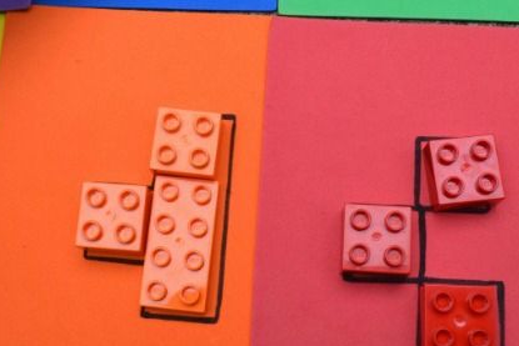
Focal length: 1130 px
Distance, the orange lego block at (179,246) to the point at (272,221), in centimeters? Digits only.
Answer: 4.8
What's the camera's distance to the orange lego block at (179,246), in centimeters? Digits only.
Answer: 54.9
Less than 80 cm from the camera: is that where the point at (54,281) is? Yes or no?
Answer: yes
